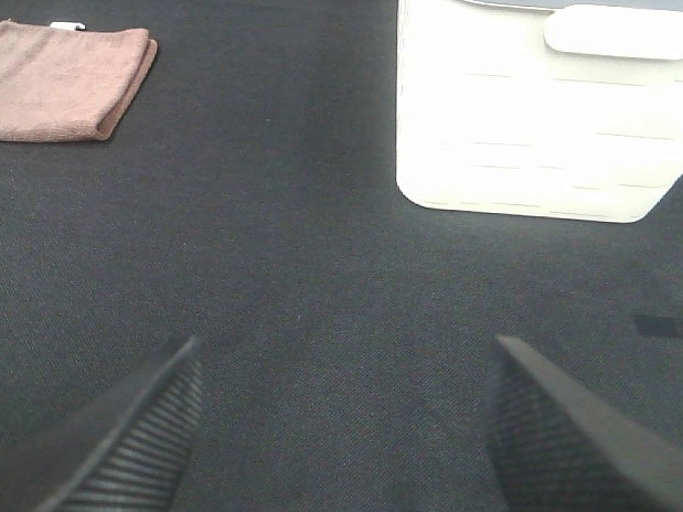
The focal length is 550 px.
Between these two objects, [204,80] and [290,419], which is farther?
[204,80]

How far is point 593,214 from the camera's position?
1.483 feet

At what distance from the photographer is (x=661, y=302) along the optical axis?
16.41 inches

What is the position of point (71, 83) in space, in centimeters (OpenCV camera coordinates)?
(-25.8, -16.5, 52.8)

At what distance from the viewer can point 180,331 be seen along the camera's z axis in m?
0.387

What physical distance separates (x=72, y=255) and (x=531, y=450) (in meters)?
0.402

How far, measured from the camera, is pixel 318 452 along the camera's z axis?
0.343 m

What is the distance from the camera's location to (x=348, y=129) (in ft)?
1.699

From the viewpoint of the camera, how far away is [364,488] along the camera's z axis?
333 millimetres

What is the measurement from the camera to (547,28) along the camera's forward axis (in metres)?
0.310

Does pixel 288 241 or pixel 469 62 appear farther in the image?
pixel 288 241

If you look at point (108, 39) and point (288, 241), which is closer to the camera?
point (288, 241)

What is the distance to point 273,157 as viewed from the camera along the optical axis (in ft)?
1.615

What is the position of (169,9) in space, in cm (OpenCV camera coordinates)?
(-19.6, -28.1, 62.4)

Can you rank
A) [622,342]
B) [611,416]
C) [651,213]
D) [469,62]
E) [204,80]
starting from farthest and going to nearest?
[204,80] > [651,213] > [622,342] > [469,62] > [611,416]

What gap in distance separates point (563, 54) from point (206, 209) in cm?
28.6

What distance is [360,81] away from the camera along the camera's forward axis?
1.845 ft

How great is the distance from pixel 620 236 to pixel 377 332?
0.730 ft

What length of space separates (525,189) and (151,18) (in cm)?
45.3

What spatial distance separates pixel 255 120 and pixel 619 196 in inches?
12.67

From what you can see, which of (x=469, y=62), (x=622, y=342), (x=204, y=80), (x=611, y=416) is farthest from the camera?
(x=204, y=80)

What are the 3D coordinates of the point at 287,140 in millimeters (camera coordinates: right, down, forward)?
(-50, -106, 506)

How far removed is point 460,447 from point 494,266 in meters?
0.145
